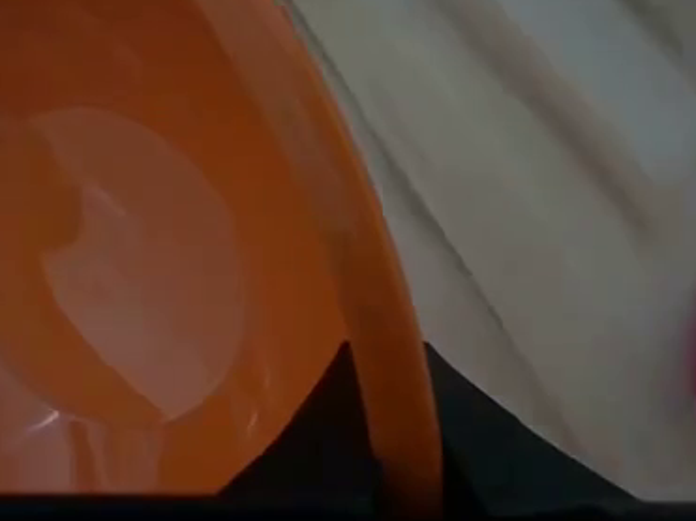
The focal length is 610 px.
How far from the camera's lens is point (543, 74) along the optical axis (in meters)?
0.314

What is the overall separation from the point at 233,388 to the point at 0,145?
0.080 m

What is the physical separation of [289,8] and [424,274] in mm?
199

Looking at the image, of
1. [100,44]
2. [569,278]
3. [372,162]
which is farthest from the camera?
[372,162]

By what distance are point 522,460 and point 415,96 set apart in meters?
0.296

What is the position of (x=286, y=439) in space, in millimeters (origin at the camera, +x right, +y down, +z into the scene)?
(-7, 20, 67)

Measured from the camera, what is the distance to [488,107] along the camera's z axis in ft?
1.049

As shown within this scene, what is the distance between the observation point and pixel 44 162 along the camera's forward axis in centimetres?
14.0

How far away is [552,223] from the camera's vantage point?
29.3cm

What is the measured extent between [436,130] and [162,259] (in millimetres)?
219

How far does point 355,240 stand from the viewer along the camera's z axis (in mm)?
68

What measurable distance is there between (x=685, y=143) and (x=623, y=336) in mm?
94

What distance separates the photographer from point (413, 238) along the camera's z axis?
0.316 meters

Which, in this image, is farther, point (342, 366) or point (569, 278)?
point (569, 278)

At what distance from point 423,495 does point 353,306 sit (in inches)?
0.90

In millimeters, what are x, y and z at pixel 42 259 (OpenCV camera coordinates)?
(-75, 0, 145)

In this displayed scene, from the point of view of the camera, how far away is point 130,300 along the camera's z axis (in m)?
0.143

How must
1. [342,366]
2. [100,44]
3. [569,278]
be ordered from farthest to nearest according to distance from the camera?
[569,278], [100,44], [342,366]

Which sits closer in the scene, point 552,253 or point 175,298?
point 175,298

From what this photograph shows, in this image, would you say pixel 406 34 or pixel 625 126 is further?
pixel 406 34

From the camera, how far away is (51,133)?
138 mm

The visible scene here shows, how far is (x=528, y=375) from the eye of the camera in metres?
0.280

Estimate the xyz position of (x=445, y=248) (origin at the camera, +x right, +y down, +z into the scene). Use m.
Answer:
(0.049, -0.006, 0.309)
